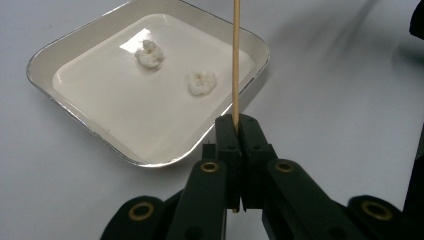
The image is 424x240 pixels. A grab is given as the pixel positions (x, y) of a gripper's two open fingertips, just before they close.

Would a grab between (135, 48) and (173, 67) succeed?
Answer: Yes

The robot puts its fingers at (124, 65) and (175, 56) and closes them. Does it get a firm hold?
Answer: Yes

